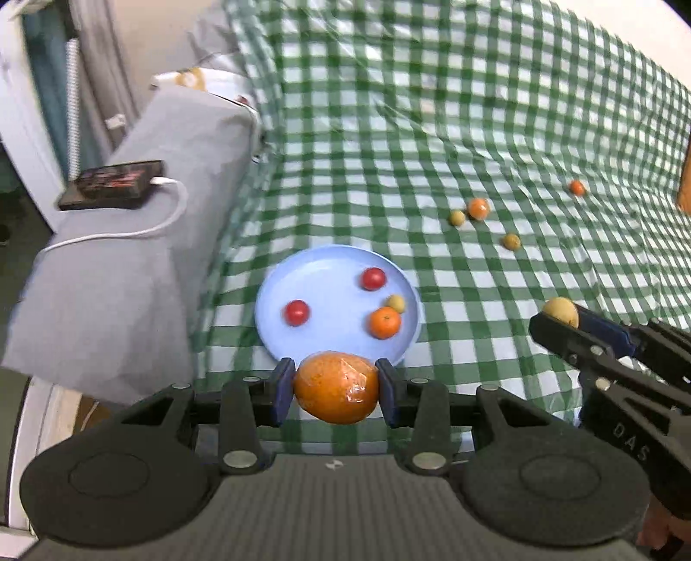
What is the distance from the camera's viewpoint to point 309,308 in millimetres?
389

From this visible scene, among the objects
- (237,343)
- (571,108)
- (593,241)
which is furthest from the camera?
(571,108)

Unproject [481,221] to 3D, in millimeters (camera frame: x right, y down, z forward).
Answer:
(255, -117, 520)

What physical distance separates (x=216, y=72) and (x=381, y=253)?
0.52m

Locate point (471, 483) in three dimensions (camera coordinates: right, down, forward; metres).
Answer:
(0.026, 0.038, 0.050)

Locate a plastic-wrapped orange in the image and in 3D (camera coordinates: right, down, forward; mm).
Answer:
(336, 387), at (0, 39, 120)

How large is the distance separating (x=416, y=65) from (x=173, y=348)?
2.263 ft

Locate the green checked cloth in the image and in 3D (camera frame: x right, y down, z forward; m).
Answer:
(432, 108), at (0.213, -0.401, 0.616)

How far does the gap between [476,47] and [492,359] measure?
0.64 meters

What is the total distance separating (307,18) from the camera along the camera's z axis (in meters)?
0.49

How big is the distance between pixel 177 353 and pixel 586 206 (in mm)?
827

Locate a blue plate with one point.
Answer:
[277, 341]

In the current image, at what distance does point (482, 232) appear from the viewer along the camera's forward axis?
50.5cm

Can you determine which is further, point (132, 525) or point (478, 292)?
point (478, 292)

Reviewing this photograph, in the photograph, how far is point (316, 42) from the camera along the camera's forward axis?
0.52 m

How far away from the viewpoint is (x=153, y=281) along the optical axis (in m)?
0.29

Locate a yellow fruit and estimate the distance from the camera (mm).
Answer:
[396, 303], 393 mm

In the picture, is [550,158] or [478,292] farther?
[550,158]

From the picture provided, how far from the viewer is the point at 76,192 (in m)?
0.30

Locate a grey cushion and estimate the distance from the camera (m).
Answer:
(130, 268), 0.271 m

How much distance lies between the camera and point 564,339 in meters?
0.14

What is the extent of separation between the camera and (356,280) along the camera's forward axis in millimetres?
431

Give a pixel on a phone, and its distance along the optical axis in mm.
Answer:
(113, 184), 302 mm
